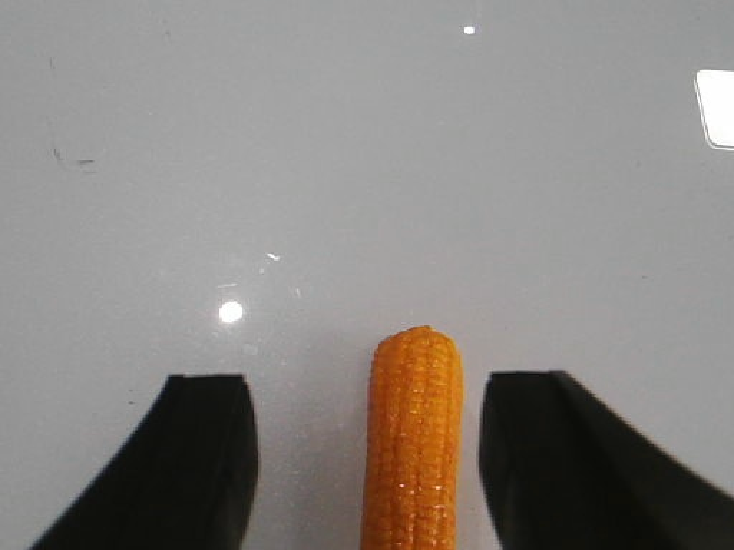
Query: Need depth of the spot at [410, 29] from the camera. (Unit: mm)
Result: 526 mm
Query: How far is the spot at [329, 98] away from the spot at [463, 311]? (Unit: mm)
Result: 189 mm
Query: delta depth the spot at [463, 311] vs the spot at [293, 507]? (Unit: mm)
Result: 56 mm
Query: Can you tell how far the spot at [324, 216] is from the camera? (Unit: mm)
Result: 428 mm
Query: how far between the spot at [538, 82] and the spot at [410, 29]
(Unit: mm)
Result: 106 mm
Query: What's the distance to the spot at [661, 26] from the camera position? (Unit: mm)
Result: 526 mm
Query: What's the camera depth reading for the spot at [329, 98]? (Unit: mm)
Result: 485 mm
